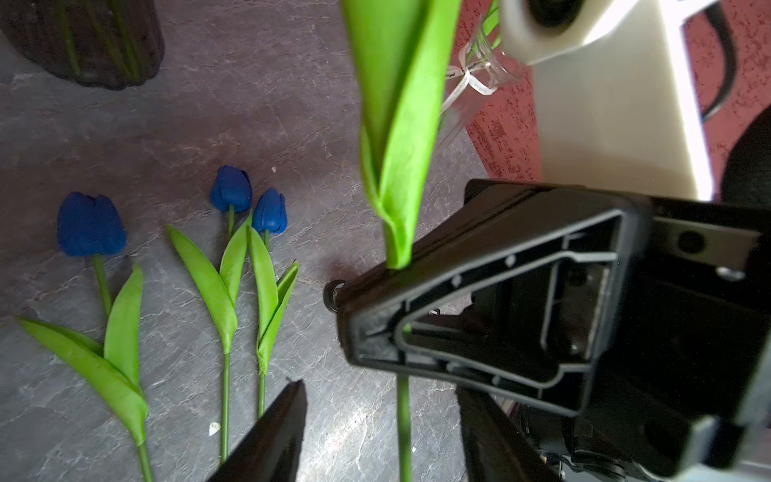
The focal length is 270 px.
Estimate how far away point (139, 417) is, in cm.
19.2
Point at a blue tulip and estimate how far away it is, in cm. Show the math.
Pixel: (89, 229)
Edges: (91, 197), (91, 255)
Span in pixels = 255 - 197 = 58 px
Physical span ≈ 4.0 cm
Distance from the camera = focal length · physical span / span in pixels = 270 · 4.0 / 58 = 18.6 cm
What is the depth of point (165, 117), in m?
0.266
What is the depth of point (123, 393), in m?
0.189
